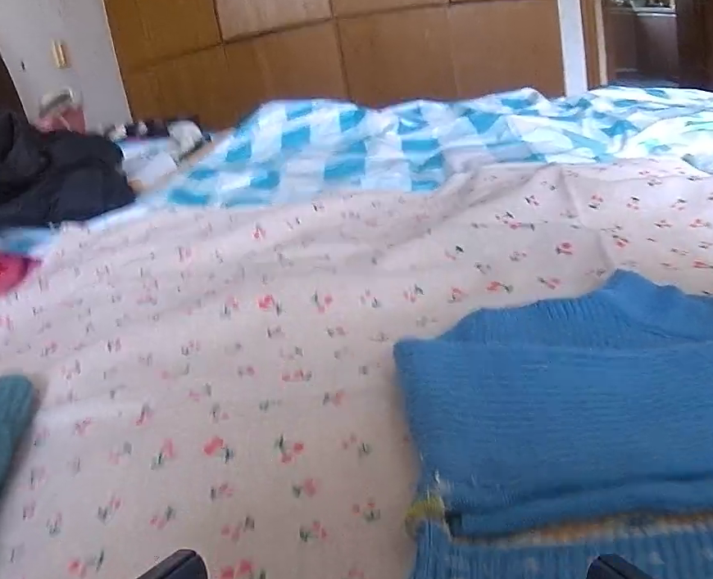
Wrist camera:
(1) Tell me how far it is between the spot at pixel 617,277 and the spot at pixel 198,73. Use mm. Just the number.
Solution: 2192
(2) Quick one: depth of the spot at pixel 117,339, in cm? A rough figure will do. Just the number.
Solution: 41
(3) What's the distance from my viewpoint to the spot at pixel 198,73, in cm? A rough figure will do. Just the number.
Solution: 223
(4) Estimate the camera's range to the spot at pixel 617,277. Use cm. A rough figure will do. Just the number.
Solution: 36
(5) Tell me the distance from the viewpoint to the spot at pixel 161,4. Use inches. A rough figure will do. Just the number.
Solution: 83
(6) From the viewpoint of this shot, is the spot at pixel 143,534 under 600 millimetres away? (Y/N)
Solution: Y
